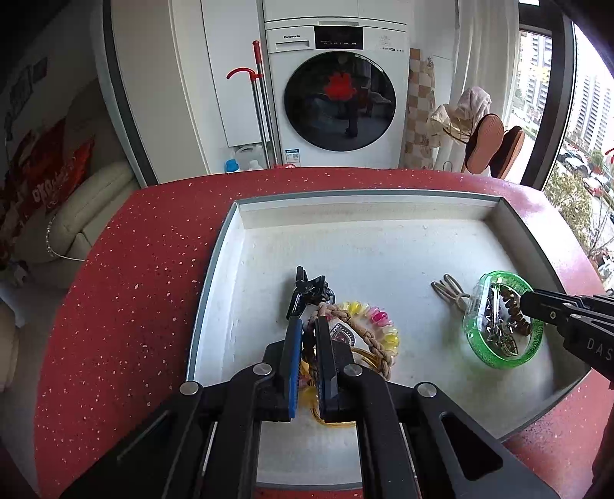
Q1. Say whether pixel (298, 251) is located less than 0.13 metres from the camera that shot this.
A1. no

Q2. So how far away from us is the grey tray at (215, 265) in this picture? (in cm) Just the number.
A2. 15.9

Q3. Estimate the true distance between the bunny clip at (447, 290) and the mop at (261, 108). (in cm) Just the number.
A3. 85.4

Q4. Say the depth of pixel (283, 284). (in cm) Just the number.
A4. 18.1

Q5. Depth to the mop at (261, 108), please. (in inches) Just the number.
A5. 28.2

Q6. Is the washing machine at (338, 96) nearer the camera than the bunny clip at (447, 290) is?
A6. no

